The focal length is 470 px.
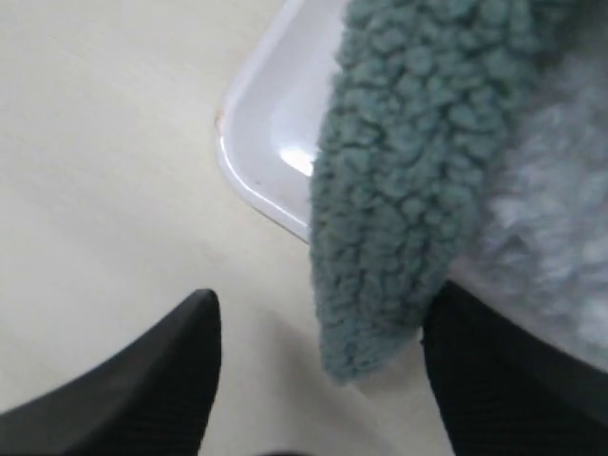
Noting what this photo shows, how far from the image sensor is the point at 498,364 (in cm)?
7.8

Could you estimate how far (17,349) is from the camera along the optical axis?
0.180 meters

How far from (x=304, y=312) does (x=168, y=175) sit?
0.245ft

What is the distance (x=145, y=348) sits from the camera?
0.085 meters

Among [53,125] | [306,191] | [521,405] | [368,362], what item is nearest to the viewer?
[521,405]

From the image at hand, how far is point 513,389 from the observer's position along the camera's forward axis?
7.3 cm

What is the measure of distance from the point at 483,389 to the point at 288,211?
0.100 meters

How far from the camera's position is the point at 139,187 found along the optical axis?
0.184 meters

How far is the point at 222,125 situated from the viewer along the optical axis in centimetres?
18.2

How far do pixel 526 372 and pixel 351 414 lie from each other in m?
0.097

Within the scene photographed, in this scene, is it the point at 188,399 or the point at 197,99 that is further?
the point at 197,99

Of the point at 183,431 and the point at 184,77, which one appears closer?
the point at 183,431

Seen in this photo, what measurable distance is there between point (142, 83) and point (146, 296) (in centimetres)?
8.6

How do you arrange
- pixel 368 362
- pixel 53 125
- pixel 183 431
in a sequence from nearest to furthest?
pixel 183 431, pixel 368 362, pixel 53 125

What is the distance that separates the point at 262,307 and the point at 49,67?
0.137m

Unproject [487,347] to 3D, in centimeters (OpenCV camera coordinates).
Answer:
(3.3, 2.4, 8.3)

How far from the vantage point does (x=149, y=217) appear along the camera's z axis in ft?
0.596

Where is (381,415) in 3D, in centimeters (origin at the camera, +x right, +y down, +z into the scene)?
(2.6, 6.8, 15.5)

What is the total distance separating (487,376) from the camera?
0.083 metres

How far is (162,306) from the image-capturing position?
17.4 centimetres

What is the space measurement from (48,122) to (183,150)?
0.061 metres

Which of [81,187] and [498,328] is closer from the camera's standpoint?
[498,328]

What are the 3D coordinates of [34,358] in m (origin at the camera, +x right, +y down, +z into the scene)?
(-0.101, 0.057, 0.179)
